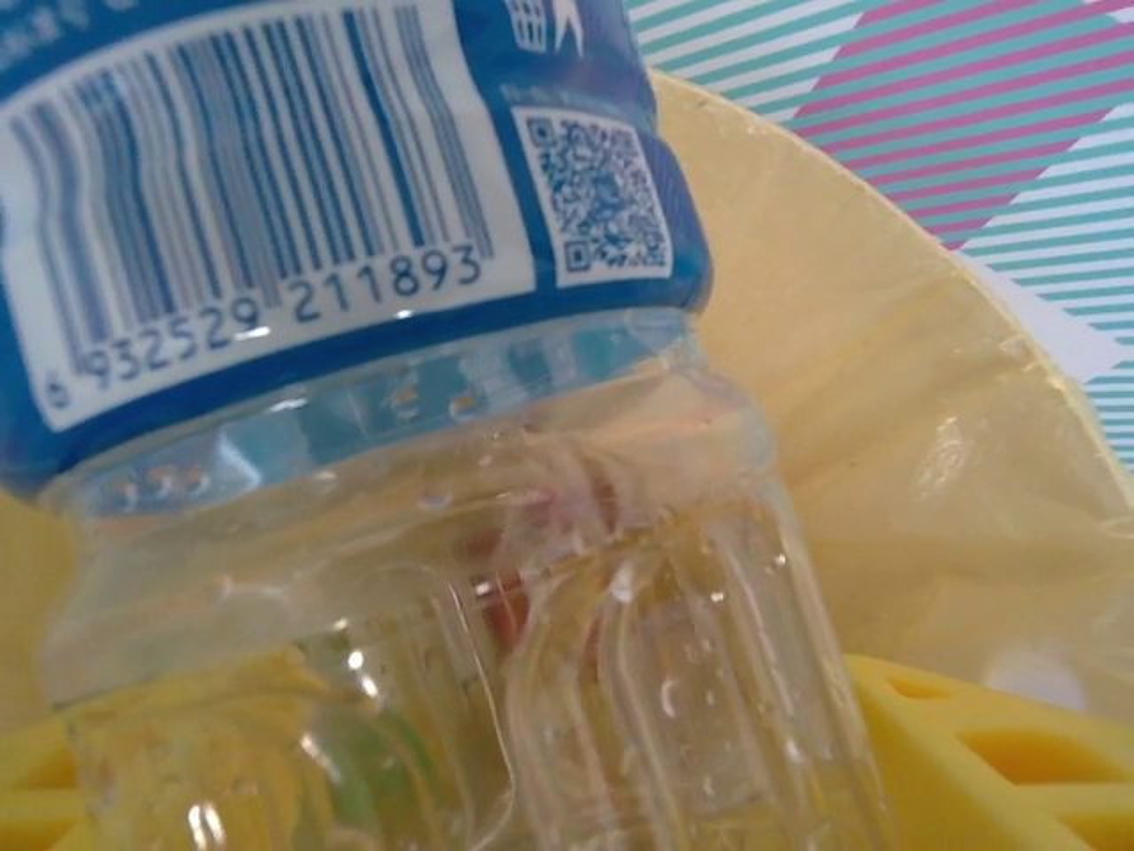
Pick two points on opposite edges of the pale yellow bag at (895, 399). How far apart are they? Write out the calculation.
Real size ≈ 8.2 cm
Opposite edges: (782, 452), (1028, 338)
Size in pixels = √((1028 - 782)² + (452 - 338)²) = 271 px
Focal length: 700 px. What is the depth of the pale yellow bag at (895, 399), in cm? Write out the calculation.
Distance from the camera = focal length · real size / size in pixels = 700 · 8.2 / 271 = 21.2 cm
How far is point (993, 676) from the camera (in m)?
0.176
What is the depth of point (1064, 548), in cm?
17.1
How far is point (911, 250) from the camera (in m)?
0.195
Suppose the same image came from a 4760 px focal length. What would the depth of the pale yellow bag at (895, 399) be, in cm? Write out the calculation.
Distance from the camera = focal length · real size / size in pixels = 4760 · 8.2 / 271 = 144.0 cm
